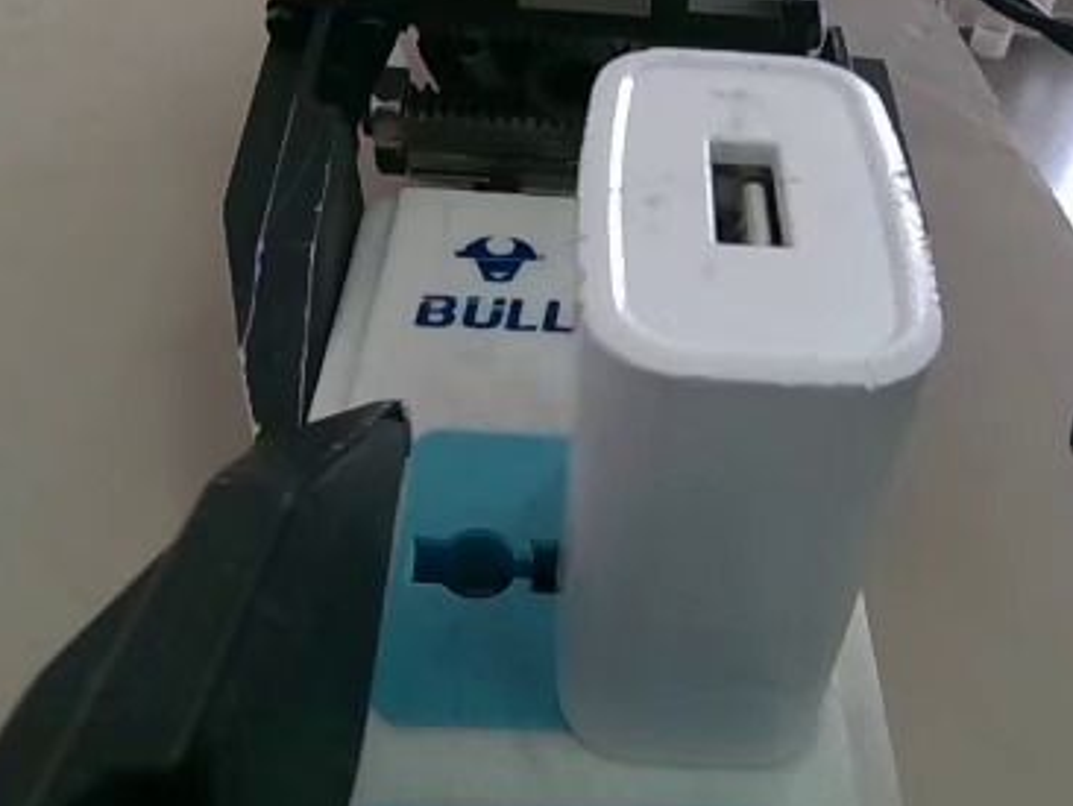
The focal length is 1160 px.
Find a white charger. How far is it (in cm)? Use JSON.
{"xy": [757, 279], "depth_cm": 7.8}
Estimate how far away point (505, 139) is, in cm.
18.3
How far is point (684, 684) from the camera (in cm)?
9.4
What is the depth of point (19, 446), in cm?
15.8
